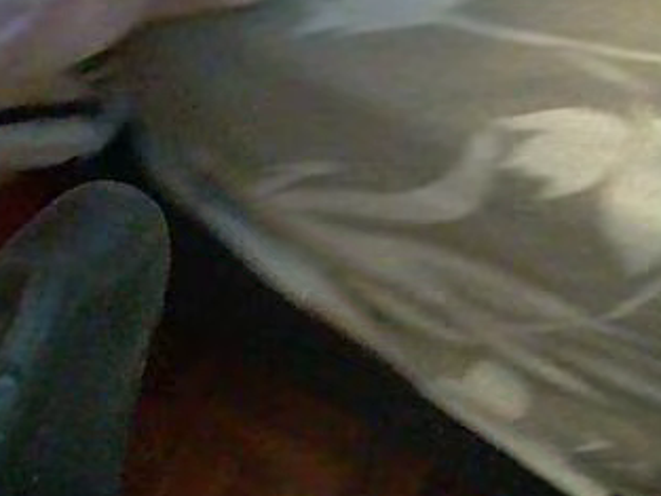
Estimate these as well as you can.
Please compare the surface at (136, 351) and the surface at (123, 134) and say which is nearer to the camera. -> That would be the surface at (136, 351).
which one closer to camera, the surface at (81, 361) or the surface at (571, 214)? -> The surface at (81, 361) is the nearer one.
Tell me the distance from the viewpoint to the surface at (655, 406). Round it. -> 0.37 metres or so.
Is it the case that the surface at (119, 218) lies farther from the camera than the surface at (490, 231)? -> no
